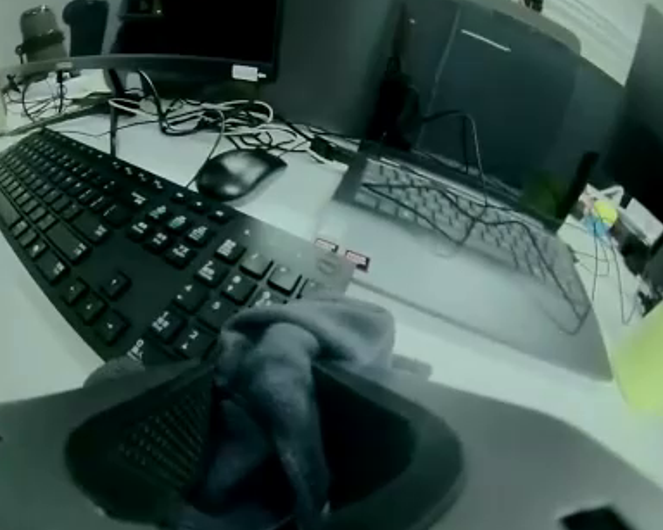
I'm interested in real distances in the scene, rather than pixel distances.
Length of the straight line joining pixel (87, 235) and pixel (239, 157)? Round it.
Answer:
I'd say 15 cm.
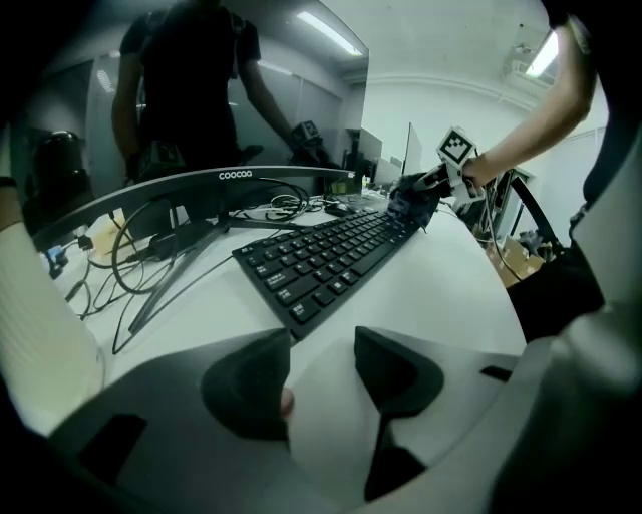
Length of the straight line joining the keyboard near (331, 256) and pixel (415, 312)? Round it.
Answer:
I'd say 12 cm.
